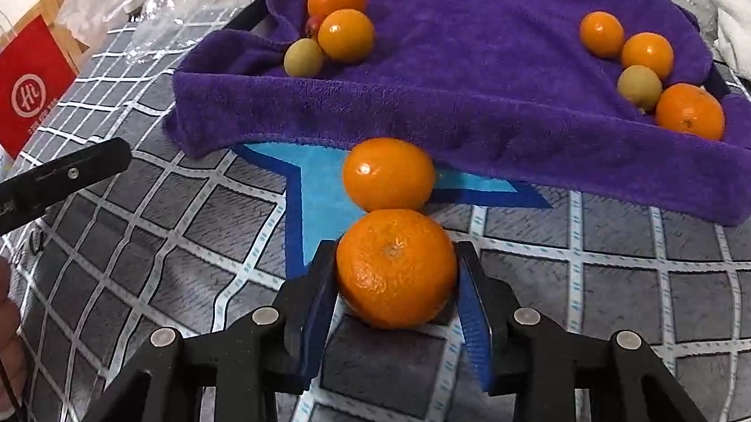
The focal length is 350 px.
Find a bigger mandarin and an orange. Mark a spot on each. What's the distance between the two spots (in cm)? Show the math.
Bigger mandarin: at (346, 36), depth ≈ 19.3 cm
Orange: at (396, 262), depth ≈ 10.0 cm
Offset across the image ≈ 10.7 cm
Depth offset = 19.3 - 10.0 = 9.3 cm
Straight-line distance = √(offset across the image² + depth offset²) = √(10.7² + 9.3²) = 14.2 cm
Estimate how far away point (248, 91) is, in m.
0.158
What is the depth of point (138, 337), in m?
0.105
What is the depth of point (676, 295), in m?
0.101
